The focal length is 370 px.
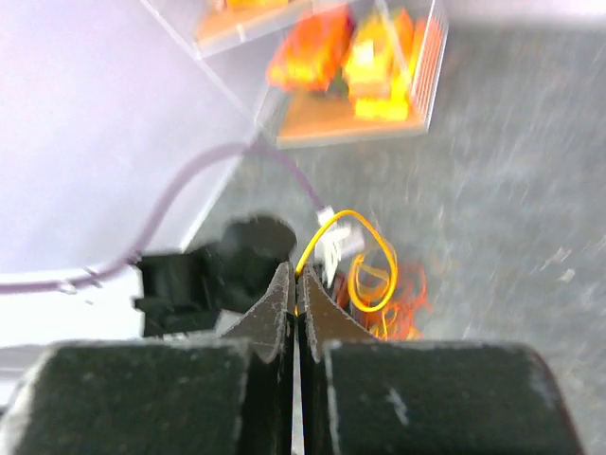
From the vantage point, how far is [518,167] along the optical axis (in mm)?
469

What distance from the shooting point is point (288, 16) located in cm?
47.5

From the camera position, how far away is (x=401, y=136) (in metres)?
0.58

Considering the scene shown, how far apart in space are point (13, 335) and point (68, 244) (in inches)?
15.45

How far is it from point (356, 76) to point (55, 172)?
1.677ft

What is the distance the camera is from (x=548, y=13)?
1.754 feet

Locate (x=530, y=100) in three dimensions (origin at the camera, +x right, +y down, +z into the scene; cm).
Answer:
(31.1, -17.4, 49.7)

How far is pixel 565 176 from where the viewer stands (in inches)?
17.14

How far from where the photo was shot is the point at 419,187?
0.53 m

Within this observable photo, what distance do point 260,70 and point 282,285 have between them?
0.77 m

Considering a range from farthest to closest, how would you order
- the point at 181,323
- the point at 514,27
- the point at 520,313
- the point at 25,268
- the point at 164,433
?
the point at 25,268 > the point at 514,27 > the point at 520,313 > the point at 181,323 > the point at 164,433

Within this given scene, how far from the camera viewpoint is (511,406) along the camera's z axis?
0.101 feet

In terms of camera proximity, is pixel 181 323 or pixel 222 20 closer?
pixel 181 323

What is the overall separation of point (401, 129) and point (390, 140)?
25 millimetres

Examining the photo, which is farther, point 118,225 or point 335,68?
point 118,225

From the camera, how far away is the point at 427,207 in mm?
513

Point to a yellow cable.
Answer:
(365, 222)

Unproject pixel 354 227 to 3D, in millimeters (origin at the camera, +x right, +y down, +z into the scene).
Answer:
(81, 0, 562)
